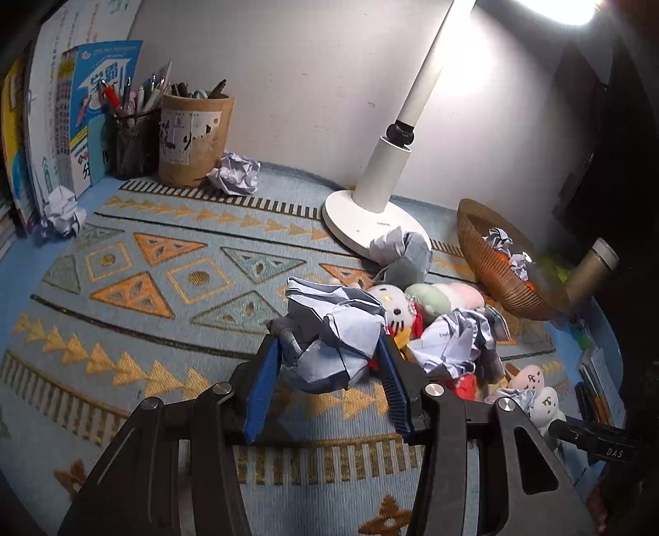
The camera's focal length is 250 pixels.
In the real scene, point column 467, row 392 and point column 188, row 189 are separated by 14.9 inches, point to point.
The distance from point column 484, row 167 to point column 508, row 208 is 5.2 inches.
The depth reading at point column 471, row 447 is 6.0 inches.
